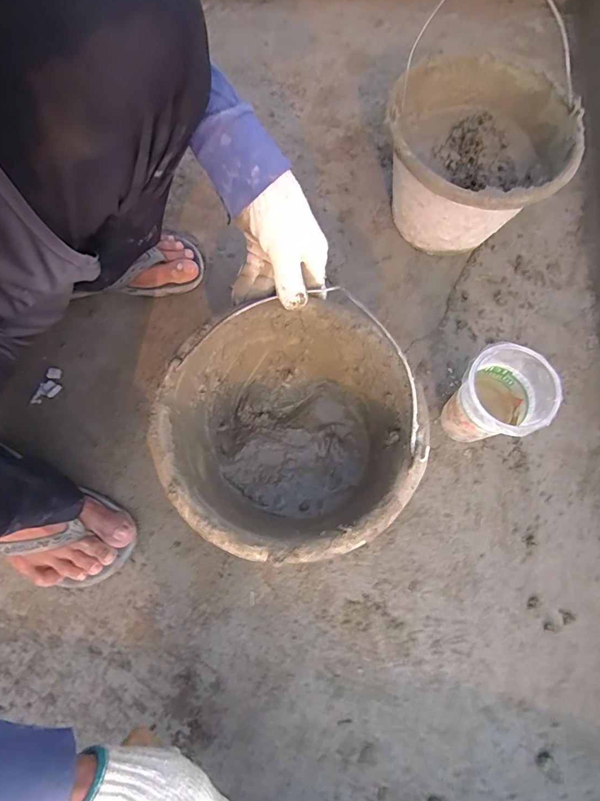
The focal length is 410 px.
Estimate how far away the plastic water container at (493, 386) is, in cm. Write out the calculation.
Edge pixels: (444, 405), (560, 405)
True size ≈ 13.8 cm
Size in the image = 560 − 444 = 116 px
Distance = focal length × true size / size in the image = 410 × 13.8 / 116 = 48.8 cm
